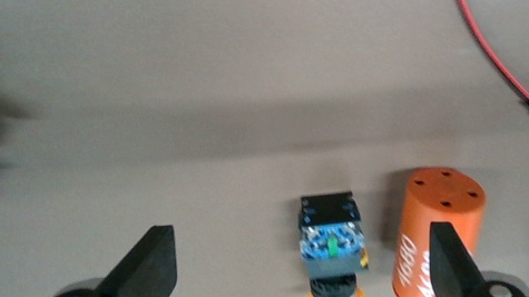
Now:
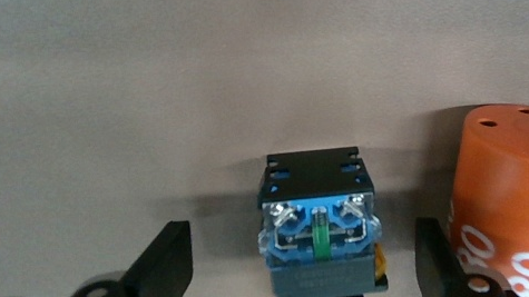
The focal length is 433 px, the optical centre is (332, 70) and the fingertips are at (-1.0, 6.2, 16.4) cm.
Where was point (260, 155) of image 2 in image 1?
[296, 196]
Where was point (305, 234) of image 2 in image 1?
[324, 243]
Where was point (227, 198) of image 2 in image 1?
[277, 219]
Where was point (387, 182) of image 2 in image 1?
[367, 211]
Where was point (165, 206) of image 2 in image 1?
[243, 222]
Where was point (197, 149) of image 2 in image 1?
[262, 193]
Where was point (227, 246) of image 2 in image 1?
[278, 244]
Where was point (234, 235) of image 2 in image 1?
[281, 238]
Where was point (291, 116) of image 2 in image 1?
[314, 176]
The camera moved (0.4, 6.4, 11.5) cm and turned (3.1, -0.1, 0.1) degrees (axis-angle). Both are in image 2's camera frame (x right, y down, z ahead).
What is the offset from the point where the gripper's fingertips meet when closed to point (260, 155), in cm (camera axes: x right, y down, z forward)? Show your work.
In image 1: (296, 196)
Lens distortion: small
Without the rotation = (296, 196) rotated by (-3.1, 0.1, -0.1) degrees = (296, 222)
Shift in y = 222 - 155 = 67 px
Pixels from centre = 222 - 70 = 152 px
Depth = (focal length * move down - pixels from centre * move ahead) / shift = (433 * 6.4 - 152 * 11.5) / 67 = (2771.2 - 1748) / 67 = 1023.2 / 67 = 15.3 cm
Right of the camera = (x - centre x) * depth / focal length = (260 - 332) * 15.3 / 433 = -2.5 cm
Down from the camera = (y - centre y) * depth / focal length = (155 - 70) * 15.3 / 433 = 3.0 cm
Offset = (right, down, depth) - fingertips = (-2.5, 3.0, 15.3) - (-1.0, 6.2, 16.4) = (-1.5, -3.2, -1.1) cm
Between the fingers? no
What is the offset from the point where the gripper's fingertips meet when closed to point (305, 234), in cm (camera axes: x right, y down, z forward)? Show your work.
In image 1: (324, 243)
Lens distortion: small
Without the rotation = (324, 243) rotated by (-3.1, 0.1, -0.1) degrees = (325, 271)
Shift in y = 271 - 234 = 37 px
Pixels from centre = 271 - 70 = 201 px
Depth = (focal length * move down - pixels from centre * move ahead) / shift = (433 * 6.4 - 201 * 11.5) / 37 = (2771.2 - 2311.5) / 37 = 459.7 / 37 = 12.4 cm
Right of the camera = (x - centre x) * depth / focal length = (305 - 332) * 12.4 / 433 = -0.8 cm
Down from the camera = (y - centre y) * depth / focal length = (234 - 70) * 12.4 / 433 = 4.7 cm
Offset = (right, down, depth) - fingertips = (-0.8, 4.7, 12.4) - (-1.0, 6.2, 16.4) = (0.2, -1.5, -4.0) cm
Between the fingers? no
